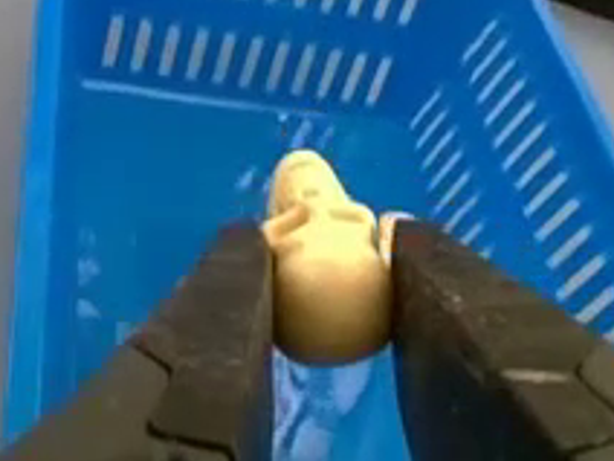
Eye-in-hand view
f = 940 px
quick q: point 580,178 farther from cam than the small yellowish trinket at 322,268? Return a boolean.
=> true
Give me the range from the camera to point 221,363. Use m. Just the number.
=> 0.073
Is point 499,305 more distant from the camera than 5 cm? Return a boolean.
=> true
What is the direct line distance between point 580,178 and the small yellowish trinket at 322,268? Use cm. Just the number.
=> 10.9
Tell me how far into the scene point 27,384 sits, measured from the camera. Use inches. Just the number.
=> 4.6
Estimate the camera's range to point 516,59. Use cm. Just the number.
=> 21.5
